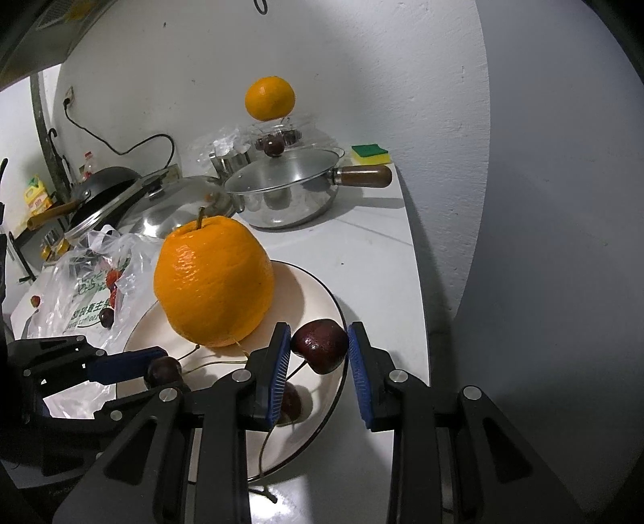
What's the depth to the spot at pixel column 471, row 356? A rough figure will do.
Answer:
41cm
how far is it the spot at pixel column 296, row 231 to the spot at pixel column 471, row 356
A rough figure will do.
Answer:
42cm
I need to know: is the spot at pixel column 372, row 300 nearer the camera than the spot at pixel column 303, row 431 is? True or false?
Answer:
false
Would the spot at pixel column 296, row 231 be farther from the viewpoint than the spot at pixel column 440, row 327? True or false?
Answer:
false
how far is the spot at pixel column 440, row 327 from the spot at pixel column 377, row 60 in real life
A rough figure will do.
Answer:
91cm
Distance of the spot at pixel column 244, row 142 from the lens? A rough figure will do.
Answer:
49cm
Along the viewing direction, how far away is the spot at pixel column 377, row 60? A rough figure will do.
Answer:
39cm
